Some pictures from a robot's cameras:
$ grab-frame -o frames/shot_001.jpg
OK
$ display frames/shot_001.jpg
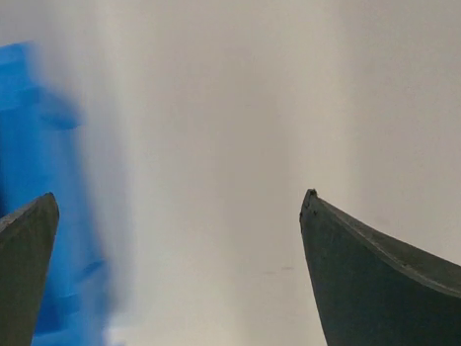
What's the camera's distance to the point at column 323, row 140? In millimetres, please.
around 389 mm
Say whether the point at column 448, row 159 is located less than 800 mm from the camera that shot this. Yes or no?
yes
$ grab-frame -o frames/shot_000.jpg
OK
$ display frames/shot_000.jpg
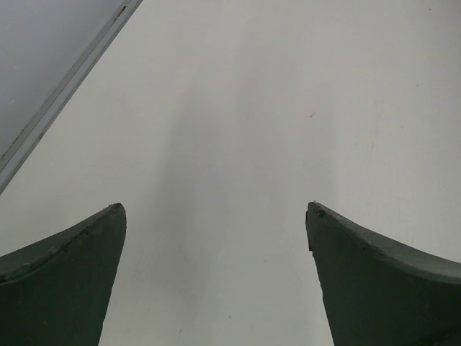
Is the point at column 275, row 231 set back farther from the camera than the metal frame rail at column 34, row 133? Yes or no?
no
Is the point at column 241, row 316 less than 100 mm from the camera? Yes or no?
no
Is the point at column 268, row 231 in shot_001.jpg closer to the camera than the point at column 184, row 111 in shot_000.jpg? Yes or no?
no
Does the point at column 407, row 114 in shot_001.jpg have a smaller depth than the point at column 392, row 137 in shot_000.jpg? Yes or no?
no
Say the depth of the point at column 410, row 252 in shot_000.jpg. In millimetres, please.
around 89 mm
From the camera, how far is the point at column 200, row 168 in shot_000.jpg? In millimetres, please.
around 270 mm
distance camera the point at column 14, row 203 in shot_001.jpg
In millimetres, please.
around 369 mm
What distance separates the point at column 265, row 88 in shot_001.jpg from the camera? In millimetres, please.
around 390 mm
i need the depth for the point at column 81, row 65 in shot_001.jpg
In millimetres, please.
around 377 mm
